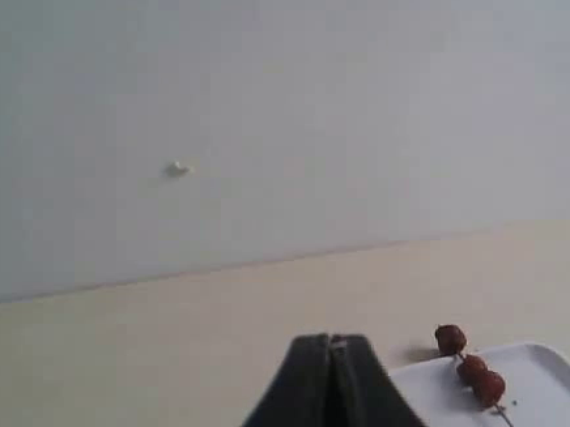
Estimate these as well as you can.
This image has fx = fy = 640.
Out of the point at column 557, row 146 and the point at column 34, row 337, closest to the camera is the point at column 34, row 337.
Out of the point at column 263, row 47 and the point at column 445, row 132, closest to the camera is the point at column 263, row 47.
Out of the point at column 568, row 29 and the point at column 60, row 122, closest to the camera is the point at column 60, row 122.
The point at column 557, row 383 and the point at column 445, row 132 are 11.6 inches apart.
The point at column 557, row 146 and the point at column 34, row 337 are 24.4 inches apart.
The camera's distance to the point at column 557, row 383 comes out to 22.1 inches.
